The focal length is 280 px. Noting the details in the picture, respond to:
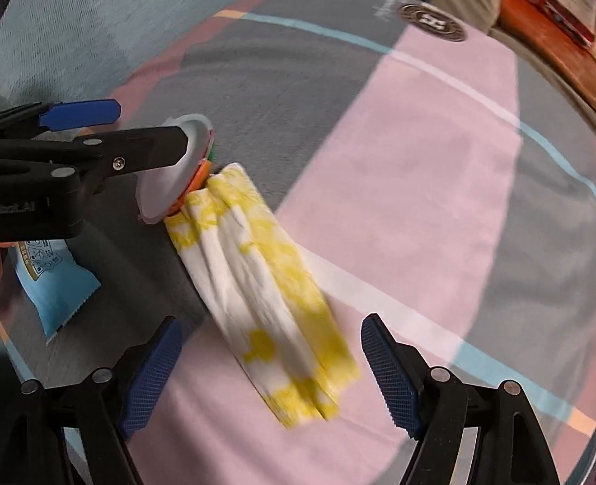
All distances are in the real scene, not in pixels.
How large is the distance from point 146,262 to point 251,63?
0.175 metres

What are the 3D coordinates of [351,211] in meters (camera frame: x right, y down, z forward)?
(0.031, -0.018, 0.155)

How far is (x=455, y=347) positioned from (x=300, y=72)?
21.6 centimetres

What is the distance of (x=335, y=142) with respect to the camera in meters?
0.169

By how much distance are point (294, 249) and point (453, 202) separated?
10.6cm

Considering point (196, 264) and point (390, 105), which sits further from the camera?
point (390, 105)

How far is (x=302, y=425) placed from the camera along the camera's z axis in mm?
123

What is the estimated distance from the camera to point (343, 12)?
0.710 feet

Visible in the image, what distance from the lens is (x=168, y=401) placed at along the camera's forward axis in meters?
0.126

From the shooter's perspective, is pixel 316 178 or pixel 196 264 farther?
pixel 316 178

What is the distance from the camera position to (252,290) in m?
0.125

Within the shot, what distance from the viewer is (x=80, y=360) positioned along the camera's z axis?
13.1 cm

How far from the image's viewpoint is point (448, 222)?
0.499 ft

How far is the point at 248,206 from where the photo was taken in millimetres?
140

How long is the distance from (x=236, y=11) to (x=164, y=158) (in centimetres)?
24.5

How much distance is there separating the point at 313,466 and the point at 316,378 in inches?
2.31

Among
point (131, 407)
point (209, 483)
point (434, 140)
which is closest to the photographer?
point (131, 407)

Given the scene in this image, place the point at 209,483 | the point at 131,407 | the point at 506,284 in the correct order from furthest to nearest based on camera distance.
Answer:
the point at 506,284 > the point at 209,483 > the point at 131,407

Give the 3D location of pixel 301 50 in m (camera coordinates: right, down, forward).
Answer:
(0.007, -0.162, 0.195)

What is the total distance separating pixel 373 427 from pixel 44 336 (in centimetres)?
23.4

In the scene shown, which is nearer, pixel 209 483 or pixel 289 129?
pixel 209 483

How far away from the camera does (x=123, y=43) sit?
0.187 metres

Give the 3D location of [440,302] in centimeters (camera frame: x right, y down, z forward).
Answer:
(8.1, 3.3, 13.9)
